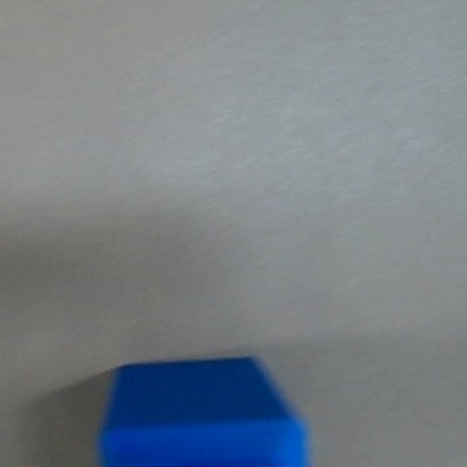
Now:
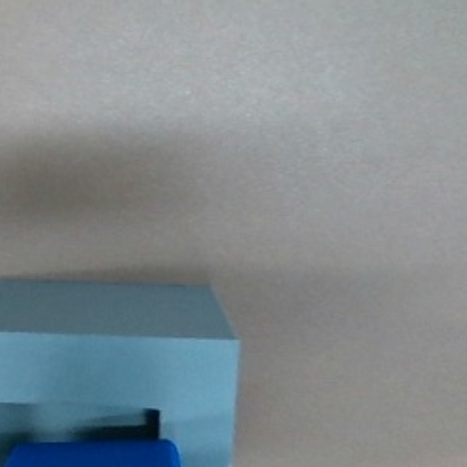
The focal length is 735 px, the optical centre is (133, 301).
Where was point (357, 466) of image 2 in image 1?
out of view
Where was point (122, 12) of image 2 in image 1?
out of view
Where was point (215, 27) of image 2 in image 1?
out of view
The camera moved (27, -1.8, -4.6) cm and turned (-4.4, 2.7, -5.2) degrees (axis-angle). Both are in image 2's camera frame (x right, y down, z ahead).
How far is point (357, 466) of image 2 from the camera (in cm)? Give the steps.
In image 1: out of view, so can't triangulate
Depth ≈ 28.9 cm
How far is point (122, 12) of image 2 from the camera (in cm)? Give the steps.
In image 1: out of view, so can't triangulate
Depth ≈ 25.8 cm
